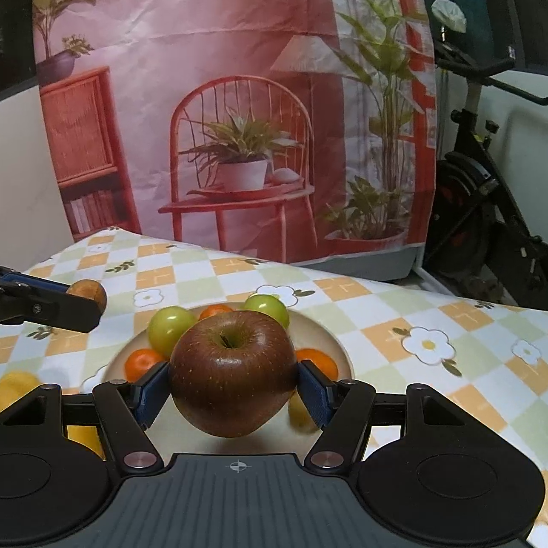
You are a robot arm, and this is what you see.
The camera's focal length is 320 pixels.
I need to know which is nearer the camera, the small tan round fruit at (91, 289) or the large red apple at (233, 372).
large red apple

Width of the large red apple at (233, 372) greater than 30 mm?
yep

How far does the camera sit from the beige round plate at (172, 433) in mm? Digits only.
215

